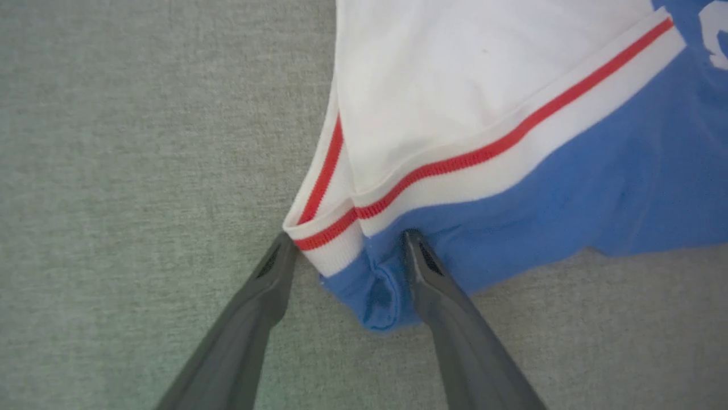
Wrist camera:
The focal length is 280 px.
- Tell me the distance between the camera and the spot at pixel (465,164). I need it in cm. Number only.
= 10.1
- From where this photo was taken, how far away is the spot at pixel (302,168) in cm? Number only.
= 10.0
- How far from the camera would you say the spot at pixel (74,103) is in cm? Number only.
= 9.7
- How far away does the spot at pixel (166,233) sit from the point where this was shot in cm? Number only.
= 9.4
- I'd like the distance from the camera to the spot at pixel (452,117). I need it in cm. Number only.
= 10.4
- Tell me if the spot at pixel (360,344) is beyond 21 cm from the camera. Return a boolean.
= false
